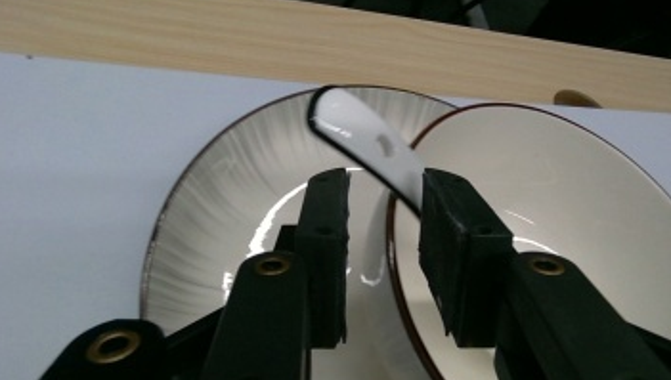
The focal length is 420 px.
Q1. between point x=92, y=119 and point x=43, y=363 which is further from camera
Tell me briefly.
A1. Point x=92, y=119 is farther.

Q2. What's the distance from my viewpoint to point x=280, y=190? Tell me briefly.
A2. It's roughly 0.178 metres from the lens.

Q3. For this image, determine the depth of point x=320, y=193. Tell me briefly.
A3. 0.093 metres.

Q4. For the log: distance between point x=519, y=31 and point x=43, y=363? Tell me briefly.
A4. roughly 1.557 metres

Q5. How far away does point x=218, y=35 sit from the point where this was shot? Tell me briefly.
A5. The depth is 0.267 metres.

